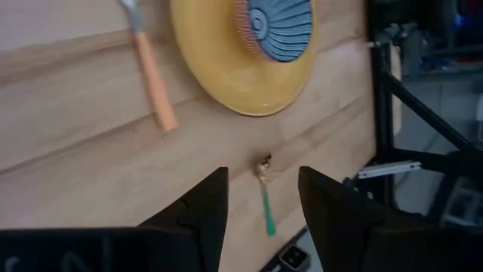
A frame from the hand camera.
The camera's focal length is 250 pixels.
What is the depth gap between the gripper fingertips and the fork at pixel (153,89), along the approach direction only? Approx. 18.6 cm.
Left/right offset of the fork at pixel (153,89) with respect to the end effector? Should be 11.4 cm left.
